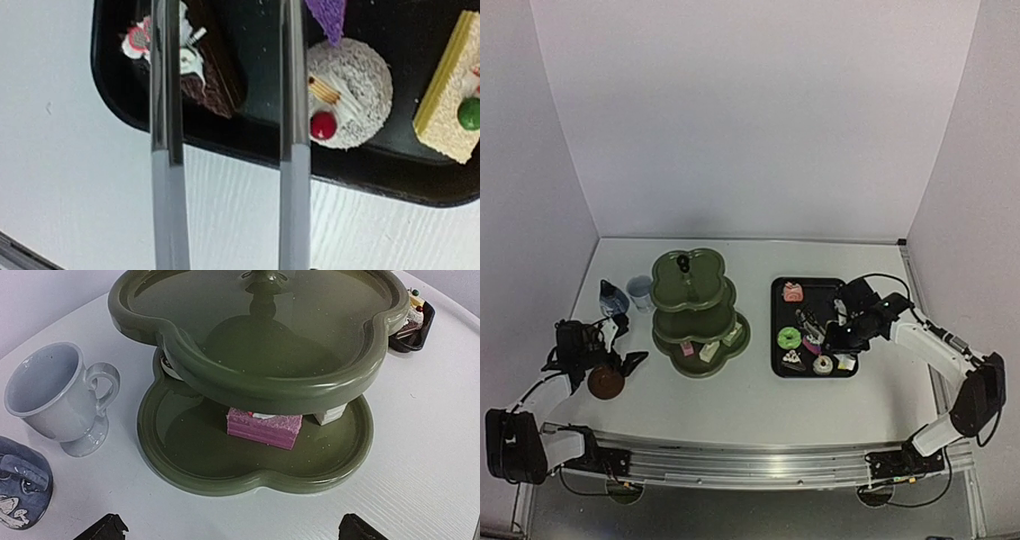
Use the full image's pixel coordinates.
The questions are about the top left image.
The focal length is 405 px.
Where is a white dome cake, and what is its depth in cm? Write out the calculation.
Position in the image: (347, 89)
Edge pixels: (348, 37), (352, 148)
Apparent span = sqrt((352 - 348)^2 + (148 - 37)^2) = 111 px
Actual span: about 5.4 cm
Depth = focal length * actual span / apparent span = 405 * 5.4 / 111 = 19.7 cm
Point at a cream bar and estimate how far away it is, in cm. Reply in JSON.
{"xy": [469, 84], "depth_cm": 15.7}
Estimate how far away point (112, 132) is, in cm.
26.7
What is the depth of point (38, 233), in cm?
32.4
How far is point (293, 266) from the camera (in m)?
0.080
